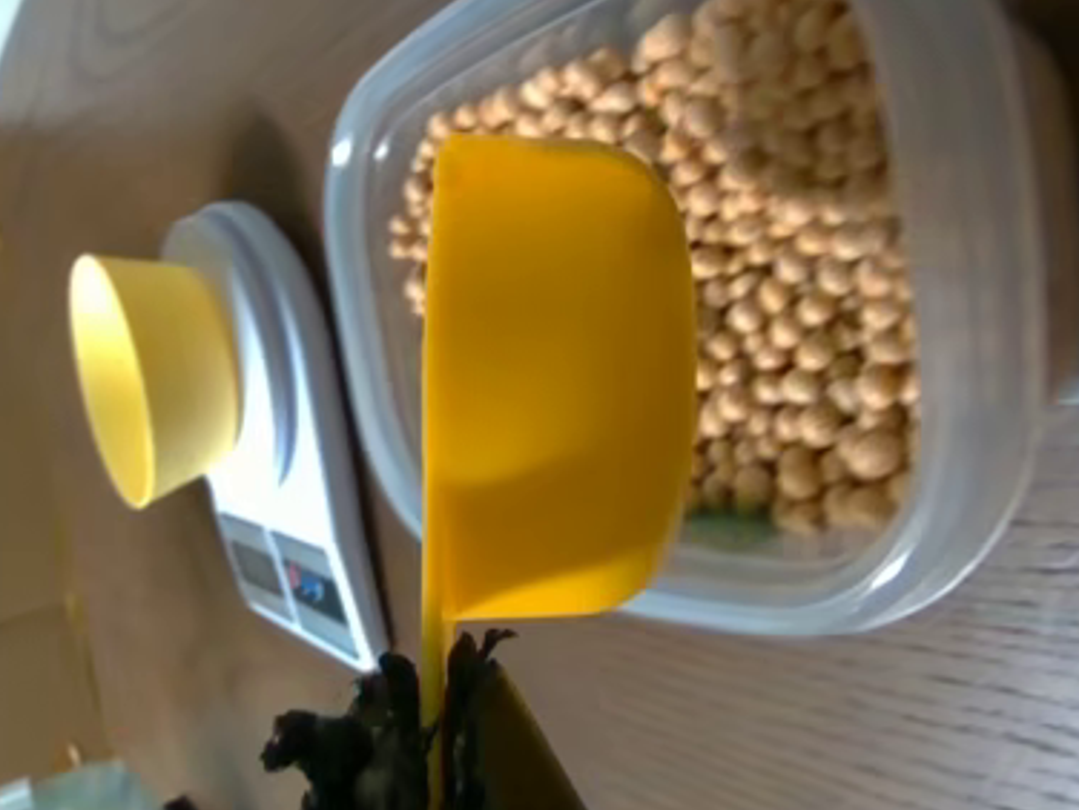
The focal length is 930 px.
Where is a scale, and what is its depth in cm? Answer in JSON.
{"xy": [285, 486], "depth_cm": 43.3}
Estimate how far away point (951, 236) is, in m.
0.12
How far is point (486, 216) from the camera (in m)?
0.10
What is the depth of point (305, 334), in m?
0.40
